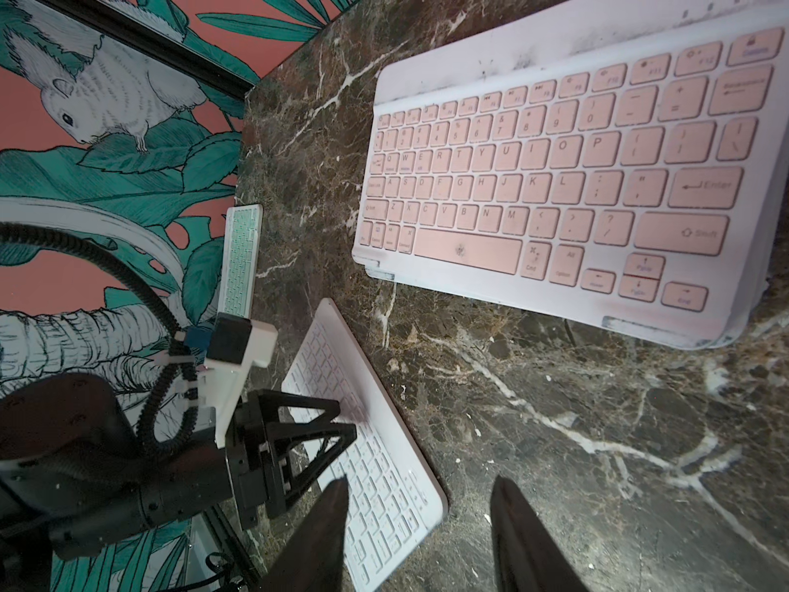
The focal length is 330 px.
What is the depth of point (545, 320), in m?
0.21
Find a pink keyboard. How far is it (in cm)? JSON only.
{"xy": [524, 177], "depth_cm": 17.9}
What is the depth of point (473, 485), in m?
0.24
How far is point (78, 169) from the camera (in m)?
0.52
